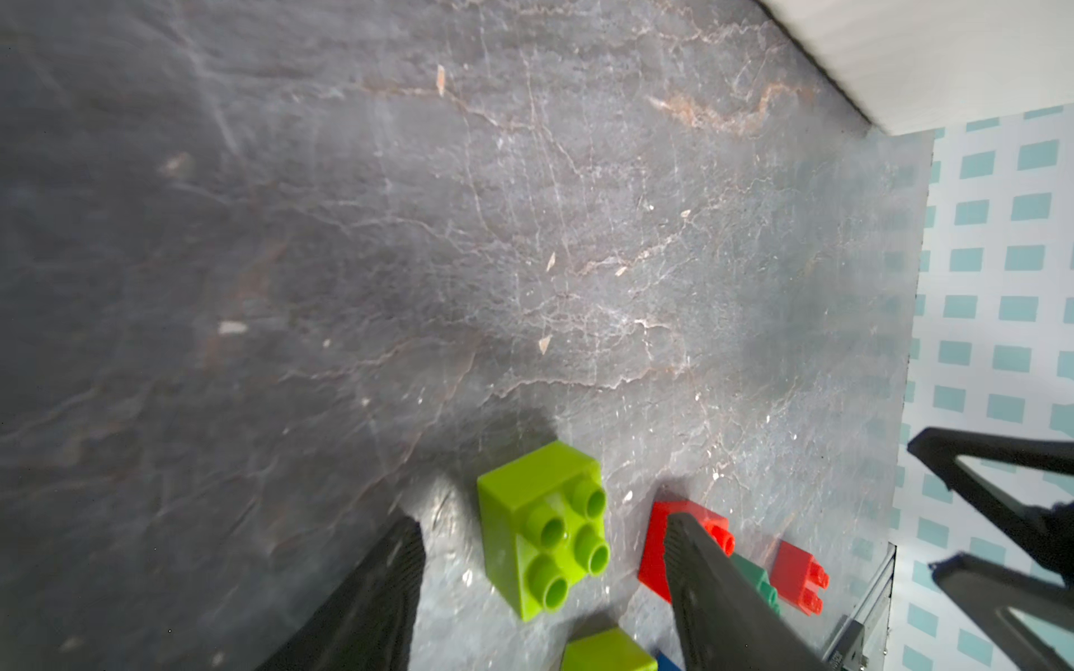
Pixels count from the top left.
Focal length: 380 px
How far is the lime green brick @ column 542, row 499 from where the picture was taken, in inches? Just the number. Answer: 3.9
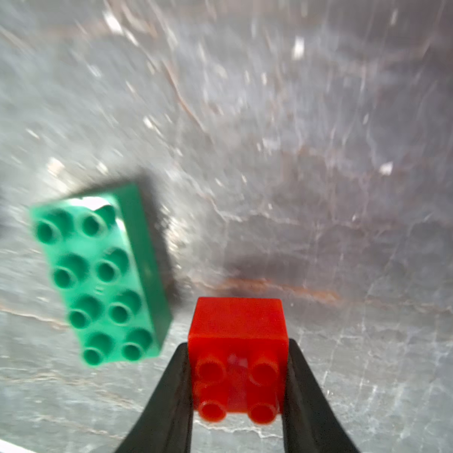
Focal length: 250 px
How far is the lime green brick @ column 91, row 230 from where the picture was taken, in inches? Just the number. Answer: 3.4
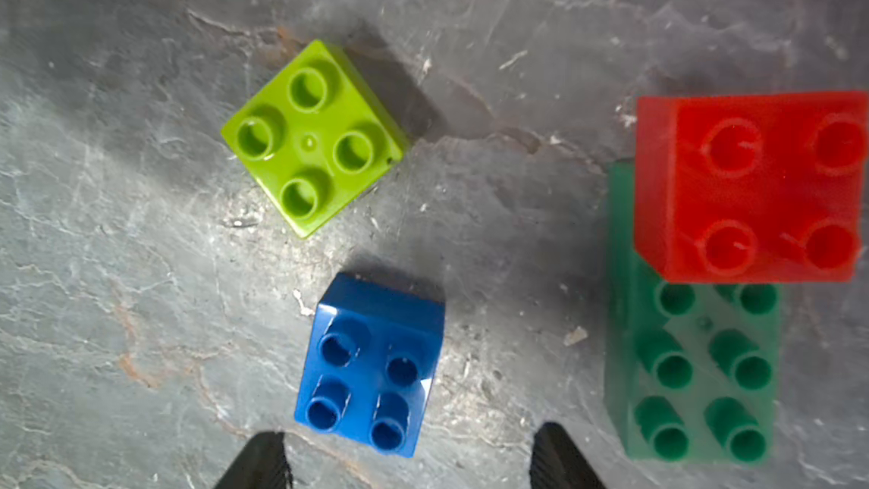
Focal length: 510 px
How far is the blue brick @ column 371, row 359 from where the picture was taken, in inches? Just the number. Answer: 4.9
